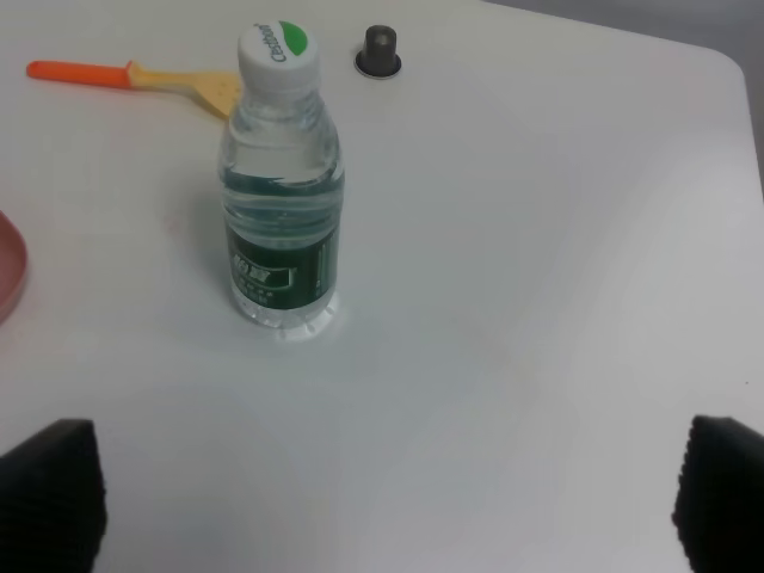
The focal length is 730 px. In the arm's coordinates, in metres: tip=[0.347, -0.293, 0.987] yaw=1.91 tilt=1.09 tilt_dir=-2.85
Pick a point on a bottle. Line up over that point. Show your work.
Bottle: at (282, 178)
Spot straight below the gripper: below the picture
Error right in the picture ~ -0.031 m
Error up in the picture ~ 0.190 m
Picture right, in the arm's axes = (cos(yaw), sin(yaw)) = (cos(1.91), sin(1.91)) = (-0.333, 0.943)
Picture up, in the arm's axes = (-sin(yaw), cos(yaw)) = (-0.943, -0.333)
Move = error right * picture right + error up * picture up = -0.031 * (-0.333, 0.943) + 0.190 * (-0.943, -0.333) = (-0.169, -0.093) m
New position = tip + move = (0.347, -0.293) + (-0.169, -0.093) = (0.178, -0.386) m
Length of the move = sqrt((-0.169)**2 + (-0.093)**2) = 0.193 m
Lined up before moving (within 0.02 m)? 0.193 >= 0.02, so no
